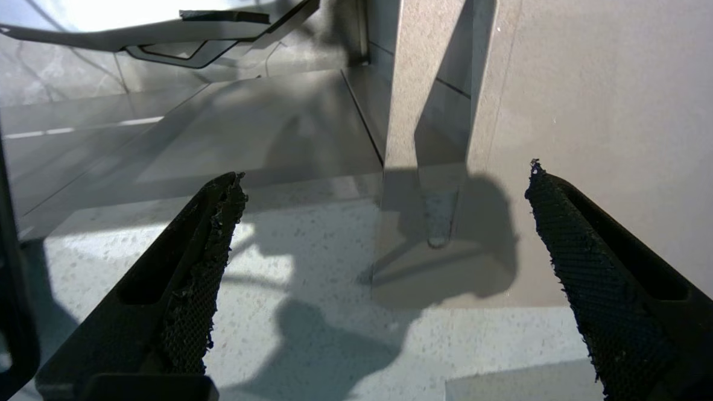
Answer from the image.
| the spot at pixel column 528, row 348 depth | 304 millimetres. |
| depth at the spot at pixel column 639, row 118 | 225 millimetres. |
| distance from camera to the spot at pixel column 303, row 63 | 899 millimetres. |
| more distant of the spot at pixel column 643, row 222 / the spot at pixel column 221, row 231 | The spot at pixel column 643, row 222. |
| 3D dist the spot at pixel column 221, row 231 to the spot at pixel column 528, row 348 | 283 millimetres. |
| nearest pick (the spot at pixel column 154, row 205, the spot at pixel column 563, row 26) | The spot at pixel column 563, row 26. |
